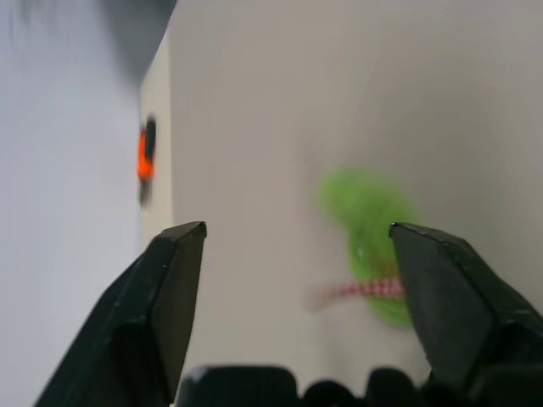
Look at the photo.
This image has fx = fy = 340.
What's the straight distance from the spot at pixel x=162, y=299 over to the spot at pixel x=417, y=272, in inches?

About 2.5 inches

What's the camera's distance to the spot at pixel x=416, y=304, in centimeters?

About 8.5 centimeters

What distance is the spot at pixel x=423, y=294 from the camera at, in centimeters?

About 8.2 centimeters

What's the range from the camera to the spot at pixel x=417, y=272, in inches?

About 3.4 inches

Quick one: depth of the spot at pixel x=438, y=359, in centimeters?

About 7.4 centimeters

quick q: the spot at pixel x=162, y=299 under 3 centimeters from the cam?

No

